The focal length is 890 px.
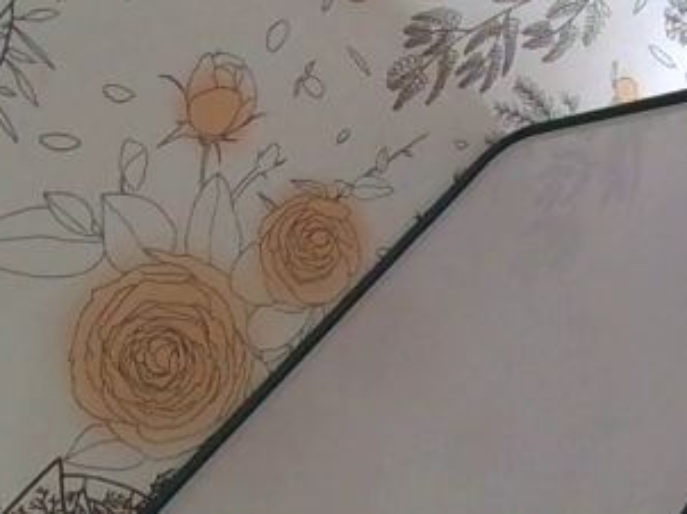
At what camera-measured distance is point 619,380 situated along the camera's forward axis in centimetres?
12.3

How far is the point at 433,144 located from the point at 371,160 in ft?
0.064

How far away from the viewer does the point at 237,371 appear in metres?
0.201

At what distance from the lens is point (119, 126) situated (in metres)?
0.189

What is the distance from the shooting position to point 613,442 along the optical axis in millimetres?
114

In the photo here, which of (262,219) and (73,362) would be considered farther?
(262,219)

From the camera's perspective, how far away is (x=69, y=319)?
18.3 centimetres

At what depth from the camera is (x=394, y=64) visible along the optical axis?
223 millimetres

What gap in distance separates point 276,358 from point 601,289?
0.280ft

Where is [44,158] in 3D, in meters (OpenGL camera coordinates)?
(-0.058, 0.019, -0.181)

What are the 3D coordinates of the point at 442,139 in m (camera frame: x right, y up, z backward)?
(0.026, 0.030, -0.231)

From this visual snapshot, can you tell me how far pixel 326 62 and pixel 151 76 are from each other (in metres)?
0.043

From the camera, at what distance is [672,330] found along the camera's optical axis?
0.124 metres

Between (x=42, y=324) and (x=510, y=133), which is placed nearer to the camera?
(x=42, y=324)

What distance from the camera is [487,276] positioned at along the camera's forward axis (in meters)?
0.180

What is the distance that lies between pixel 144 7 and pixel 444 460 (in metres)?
0.115

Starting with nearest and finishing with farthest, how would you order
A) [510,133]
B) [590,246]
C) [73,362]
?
[590,246] < [73,362] < [510,133]

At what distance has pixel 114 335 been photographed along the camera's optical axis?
0.188m

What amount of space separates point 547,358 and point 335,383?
0.184 ft

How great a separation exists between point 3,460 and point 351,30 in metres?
0.122

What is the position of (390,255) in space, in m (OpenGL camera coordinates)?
(0.012, 0.000, -0.219)

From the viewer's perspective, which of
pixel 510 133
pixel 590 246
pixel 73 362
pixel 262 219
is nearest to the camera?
pixel 590 246

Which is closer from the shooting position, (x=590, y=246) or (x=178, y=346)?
(x=590, y=246)
